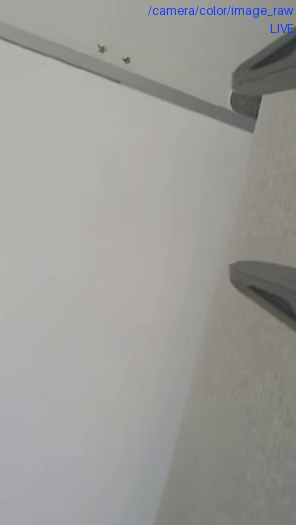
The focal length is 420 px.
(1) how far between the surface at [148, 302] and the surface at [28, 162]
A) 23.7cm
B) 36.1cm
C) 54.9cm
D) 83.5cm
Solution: A) 23.7cm
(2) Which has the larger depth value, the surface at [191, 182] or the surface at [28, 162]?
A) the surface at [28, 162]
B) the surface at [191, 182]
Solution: B) the surface at [191, 182]
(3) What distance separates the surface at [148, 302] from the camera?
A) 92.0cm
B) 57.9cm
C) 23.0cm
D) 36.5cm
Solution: B) 57.9cm
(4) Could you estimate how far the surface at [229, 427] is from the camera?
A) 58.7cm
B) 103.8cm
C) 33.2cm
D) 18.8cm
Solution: C) 33.2cm
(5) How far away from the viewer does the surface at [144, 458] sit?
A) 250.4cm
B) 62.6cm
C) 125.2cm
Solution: B) 62.6cm
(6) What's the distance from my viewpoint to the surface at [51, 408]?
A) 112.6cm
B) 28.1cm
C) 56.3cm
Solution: C) 56.3cm
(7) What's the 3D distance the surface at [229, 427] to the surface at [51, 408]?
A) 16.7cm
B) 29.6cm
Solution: B) 29.6cm
